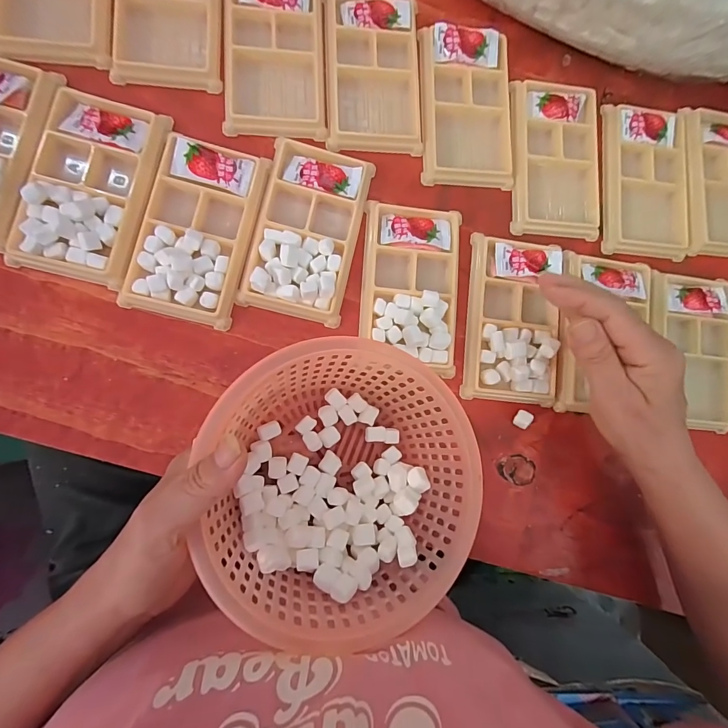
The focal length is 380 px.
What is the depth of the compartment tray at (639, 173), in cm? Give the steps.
Edges: (644, 108), (645, 257)
True size ≈ 13.6 cm
Size in pixels = √((645 - 644)² + (257 - 108)²) = 149 px
Depth = focal length × true size / size in pixels = 380 × 13.6 / 149 = 34.7 cm
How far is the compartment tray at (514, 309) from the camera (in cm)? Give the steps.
Edges: (519, 241), (507, 402)
True size ≈ 13.0 cm
Size in pixels = √((519 - 507)² + (402 - 241)²) = 161 px
Depth = focal length × true size / size in pixels = 380 × 13.0 / 161 = 30.7 cm
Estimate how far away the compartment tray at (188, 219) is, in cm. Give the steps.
Edges: (216, 145), (173, 317)
True size ≈ 13.0 cm
Size in pixels = √((216 - 173)² + (317 - 145)²) = 177 px
Depth = focal length × true size / size in pixels = 380 × 13.0 / 177 = 27.9 cm
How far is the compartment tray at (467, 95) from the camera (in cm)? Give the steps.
Edges: (463, 25), (467, 186)
True size ≈ 13.6 cm
Size in pixels = √((467 - 463)² + (186 - 25)²) = 161 px
Depth = focal length × true size / size in pixels = 380 × 13.6 / 161 = 32.1 cm
